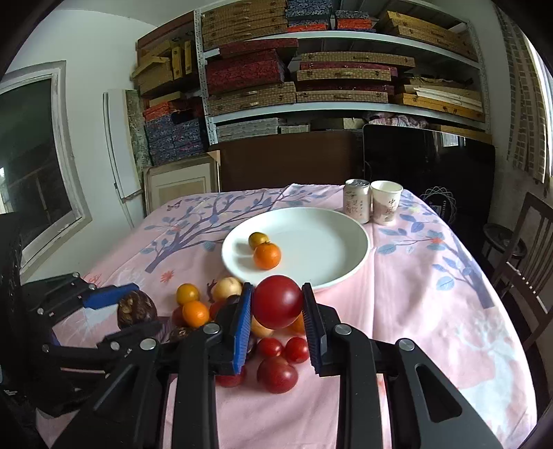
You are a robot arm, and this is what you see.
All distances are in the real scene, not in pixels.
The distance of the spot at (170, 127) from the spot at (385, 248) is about 62.0 inches.
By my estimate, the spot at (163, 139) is 51.9 inches from the camera.
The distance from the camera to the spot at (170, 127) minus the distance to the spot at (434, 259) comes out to 38.5 inches.
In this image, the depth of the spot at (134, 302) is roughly 5.7 inches.
